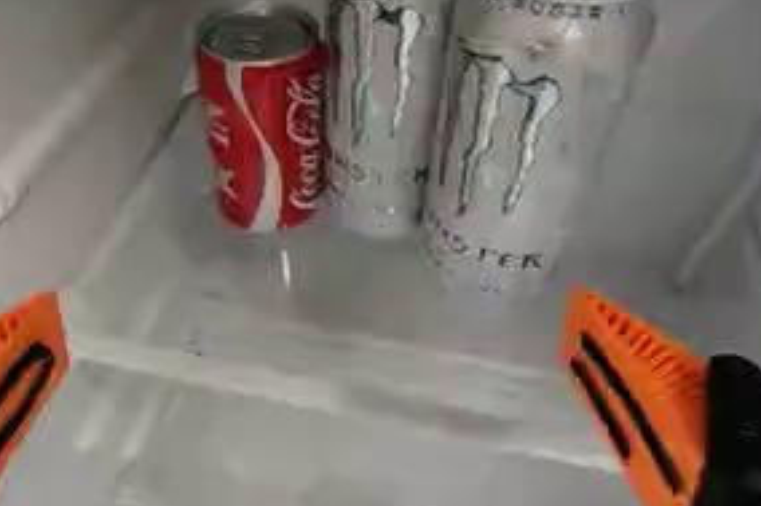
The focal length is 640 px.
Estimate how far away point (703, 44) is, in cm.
39.6
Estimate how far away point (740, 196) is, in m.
0.444
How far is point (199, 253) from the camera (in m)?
0.430
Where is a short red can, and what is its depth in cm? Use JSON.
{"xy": [261, 121], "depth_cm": 27.7}
